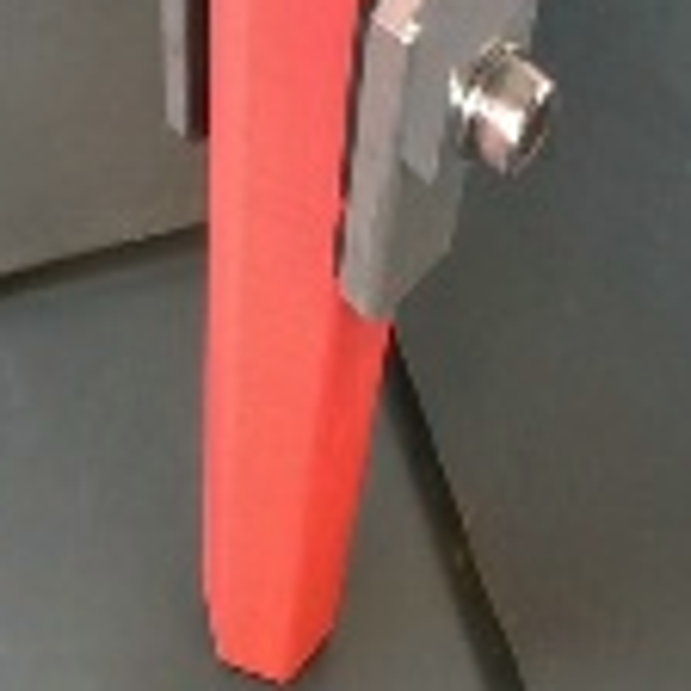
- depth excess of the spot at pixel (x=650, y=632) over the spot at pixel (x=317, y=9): 3 inches.
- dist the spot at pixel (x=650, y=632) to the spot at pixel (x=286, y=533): 3 inches.
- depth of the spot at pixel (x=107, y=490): 10 inches.
